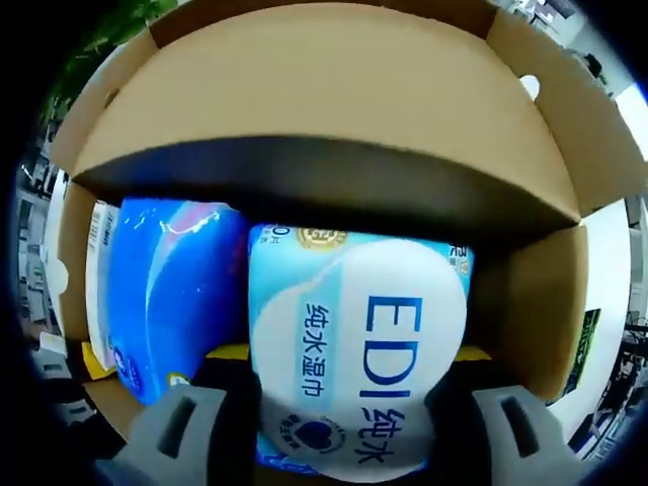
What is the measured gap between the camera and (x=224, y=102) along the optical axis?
4.3 centimetres

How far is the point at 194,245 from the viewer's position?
67 millimetres

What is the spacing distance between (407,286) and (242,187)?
65 mm

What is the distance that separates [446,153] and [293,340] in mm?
72

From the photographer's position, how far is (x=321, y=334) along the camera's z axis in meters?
0.068

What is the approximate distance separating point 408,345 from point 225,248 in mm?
75

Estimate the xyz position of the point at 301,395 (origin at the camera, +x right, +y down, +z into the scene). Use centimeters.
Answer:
(-1.4, 5.6, 6.6)

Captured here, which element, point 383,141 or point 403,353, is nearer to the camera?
point 383,141

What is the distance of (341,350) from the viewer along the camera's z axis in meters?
0.067

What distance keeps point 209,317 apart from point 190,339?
1.3 centimetres

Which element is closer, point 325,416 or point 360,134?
point 360,134

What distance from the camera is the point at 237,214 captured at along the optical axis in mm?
77

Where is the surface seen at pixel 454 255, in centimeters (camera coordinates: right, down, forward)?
(4.3, 0.3, 7.1)

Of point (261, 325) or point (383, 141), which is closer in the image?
point (383, 141)

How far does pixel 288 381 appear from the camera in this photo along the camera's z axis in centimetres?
6.7

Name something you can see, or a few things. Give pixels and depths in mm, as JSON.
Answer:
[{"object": "blue tissue pack", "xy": [172, 295], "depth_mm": 64}, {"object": "wet wipes pack", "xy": [354, 334], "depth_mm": 67}]

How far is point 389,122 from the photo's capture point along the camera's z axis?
39 millimetres

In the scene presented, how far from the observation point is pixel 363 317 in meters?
0.067
